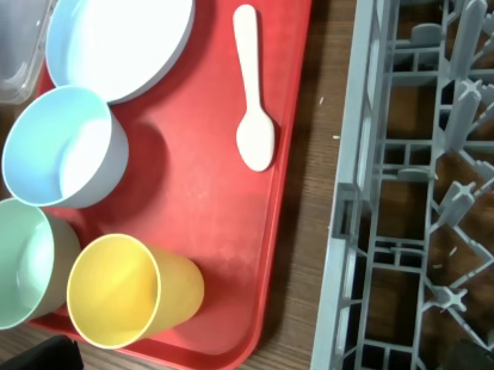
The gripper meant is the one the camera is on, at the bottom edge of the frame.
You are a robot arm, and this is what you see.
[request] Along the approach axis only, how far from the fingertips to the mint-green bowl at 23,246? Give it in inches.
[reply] 10.7 in.
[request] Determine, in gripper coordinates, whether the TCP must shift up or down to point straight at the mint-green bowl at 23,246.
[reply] Down.
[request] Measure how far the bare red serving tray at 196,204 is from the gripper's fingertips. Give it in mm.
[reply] 258 mm.
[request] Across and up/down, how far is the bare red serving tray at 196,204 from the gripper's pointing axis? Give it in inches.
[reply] 2.3 in left, then 2.5 in down.
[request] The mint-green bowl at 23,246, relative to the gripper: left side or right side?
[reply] Left.
